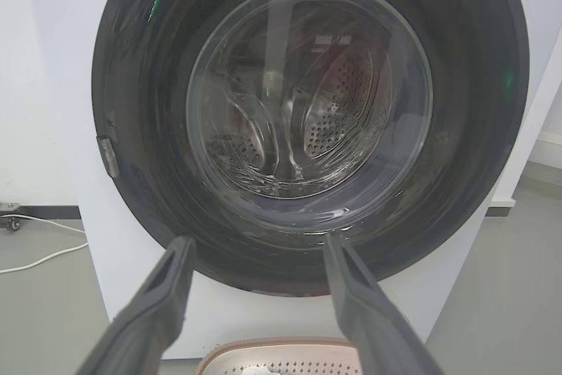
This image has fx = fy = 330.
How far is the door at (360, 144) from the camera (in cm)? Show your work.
True span: about 48.9 cm
Endpoints: (98, 144), (513, 144)
Span in pixels = 513 - 98 = 415 px
Depth = focal length * true span / span in pixels = 330 * 48.9 / 415 = 38.9 cm
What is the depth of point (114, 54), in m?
0.326
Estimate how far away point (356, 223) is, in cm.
46.9
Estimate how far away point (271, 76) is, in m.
0.415
